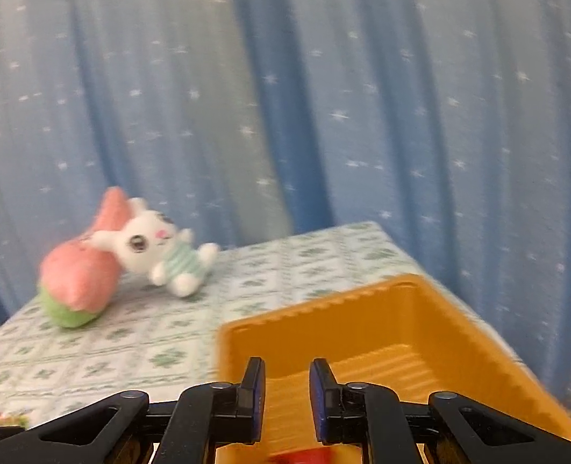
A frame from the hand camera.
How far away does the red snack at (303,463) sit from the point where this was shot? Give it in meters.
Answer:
Depth: 0.237 m.
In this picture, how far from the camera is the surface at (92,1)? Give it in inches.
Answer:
Estimated at 29.2 in.
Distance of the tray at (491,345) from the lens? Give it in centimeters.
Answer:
The tray at (491,345) sits about 25.8 cm away.
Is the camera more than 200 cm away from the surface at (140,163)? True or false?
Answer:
false
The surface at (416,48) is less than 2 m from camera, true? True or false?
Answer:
true
